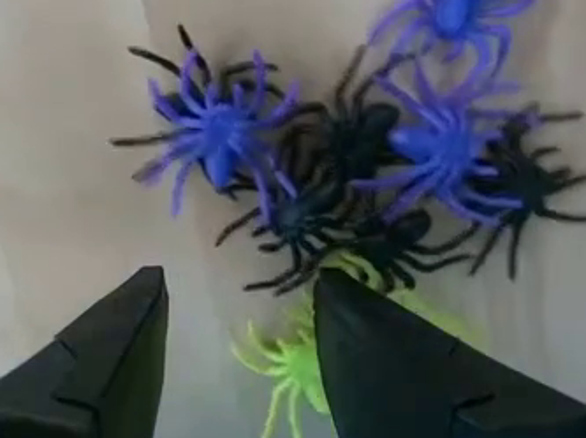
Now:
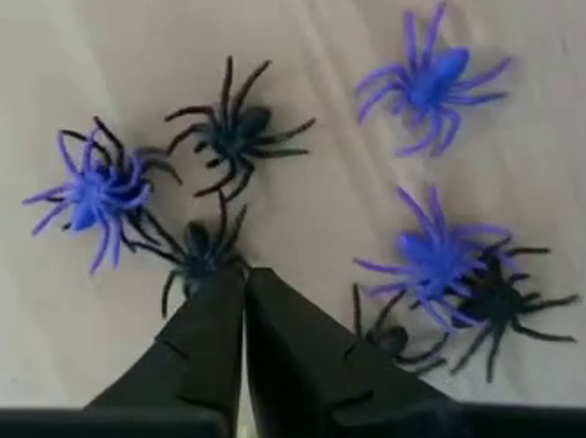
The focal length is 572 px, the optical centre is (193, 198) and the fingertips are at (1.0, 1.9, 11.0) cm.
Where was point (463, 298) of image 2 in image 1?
[485, 178]
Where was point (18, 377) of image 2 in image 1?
out of view
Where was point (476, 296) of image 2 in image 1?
[501, 173]
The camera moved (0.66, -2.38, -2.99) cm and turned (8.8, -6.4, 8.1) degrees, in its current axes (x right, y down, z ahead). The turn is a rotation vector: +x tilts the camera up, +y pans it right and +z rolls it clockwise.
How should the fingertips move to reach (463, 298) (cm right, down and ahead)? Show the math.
Match in image 1: (485, 178)
Lens distortion: small
Corrected for the turn = (485, 178) rotated by (-8.8, 6.4, -8.1) degrees = (571, 219)
Disparity in x = 571 - 463 = 108 px
Pixels from centre = 571 - 193 = 378 px
Depth = (focal length * move right - pixels from centre * move ahead) / disparity = (572 * 0.66 - 378 * (-2.99)) / 108 = (377.52 - (-1130.22)) / 108 = 1507.74 / 108 = 14.0 cm
Right of the camera = (x - centre x) * depth / focal length = (463 - 193) * 14.0 / 572 = 6.6 cm
Down from the camera = (y - centre y) * depth / focal length = (298 - 198) * 14.0 / 572 = 2.4 cm
From the fingertips = (right, down, depth) - fingertips = (6.6, 2.4, 14.0) - (1.0, 1.9, 11.0) = (5.6, 0.5, 3.0) cm
Is that point where the fingertips would close? no
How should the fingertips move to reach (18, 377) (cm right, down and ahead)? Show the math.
Match in image 1: out of view, so can't triangulate
Estimated depth: about 15.7 cm
Right of the camera = (x - centre x) * depth / focal length = (18 - 193) * 15.7 / 572 = -4.8 cm
Down from the camera = (y - centre y) * depth / focal length = (377 - 198) * 15.7 / 572 = 4.9 cm
From the fingertips = (right, down, depth) - fingertips = (-4.8, 4.9, 15.7) - (1.0, 1.9, 11.0) = (-5.8, 3.0, 4.7) cm
Is that point where the fingertips would close? no
